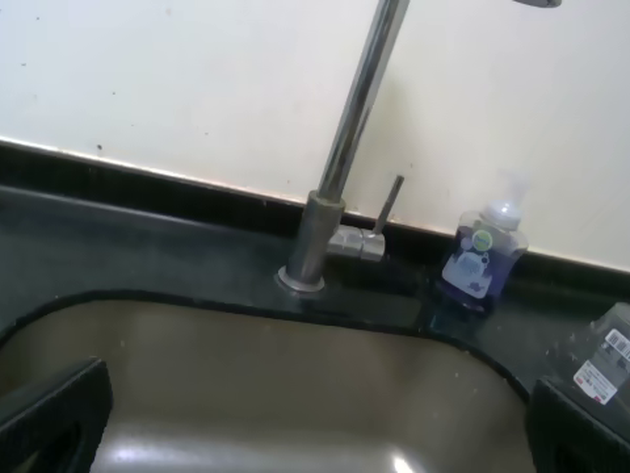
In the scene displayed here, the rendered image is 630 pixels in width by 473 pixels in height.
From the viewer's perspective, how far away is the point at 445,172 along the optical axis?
514mm

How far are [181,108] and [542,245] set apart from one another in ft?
1.606

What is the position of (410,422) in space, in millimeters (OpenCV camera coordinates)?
(87, 170, 390)

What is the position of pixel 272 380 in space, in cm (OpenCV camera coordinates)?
(-3.6, 12.1, 36.2)

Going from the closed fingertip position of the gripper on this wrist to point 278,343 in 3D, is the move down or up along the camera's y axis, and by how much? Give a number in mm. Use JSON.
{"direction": "down", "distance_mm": 60}

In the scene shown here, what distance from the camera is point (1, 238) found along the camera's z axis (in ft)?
1.220

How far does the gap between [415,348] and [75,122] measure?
0.404 metres

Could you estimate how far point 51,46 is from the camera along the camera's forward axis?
0.402 metres

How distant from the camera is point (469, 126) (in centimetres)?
49.2

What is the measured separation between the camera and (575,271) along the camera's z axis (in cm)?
59.6

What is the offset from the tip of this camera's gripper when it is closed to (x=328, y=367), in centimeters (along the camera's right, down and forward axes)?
(1.1, 8.4, 27.8)

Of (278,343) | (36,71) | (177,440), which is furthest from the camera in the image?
(36,71)

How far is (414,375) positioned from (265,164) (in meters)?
0.268

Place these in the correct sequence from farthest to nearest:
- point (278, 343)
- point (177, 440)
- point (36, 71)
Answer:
point (36, 71)
point (278, 343)
point (177, 440)

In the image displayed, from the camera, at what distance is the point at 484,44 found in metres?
0.454

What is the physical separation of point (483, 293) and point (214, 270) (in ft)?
0.987

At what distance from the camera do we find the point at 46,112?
1.401 ft

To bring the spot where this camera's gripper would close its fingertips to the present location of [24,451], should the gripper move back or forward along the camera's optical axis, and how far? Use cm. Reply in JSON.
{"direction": "back", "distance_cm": 3.0}

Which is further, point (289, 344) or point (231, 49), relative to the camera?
point (231, 49)

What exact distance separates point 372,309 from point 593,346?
8.76 inches

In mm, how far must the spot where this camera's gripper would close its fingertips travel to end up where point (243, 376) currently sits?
275

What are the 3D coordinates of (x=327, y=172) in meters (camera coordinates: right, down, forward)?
(0.011, -0.057, 0.389)

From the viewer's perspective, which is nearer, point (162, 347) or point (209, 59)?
point (162, 347)

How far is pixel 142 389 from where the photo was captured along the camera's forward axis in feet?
1.073

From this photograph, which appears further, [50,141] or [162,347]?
[50,141]

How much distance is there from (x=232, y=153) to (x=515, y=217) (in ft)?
1.062

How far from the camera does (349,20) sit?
425 millimetres
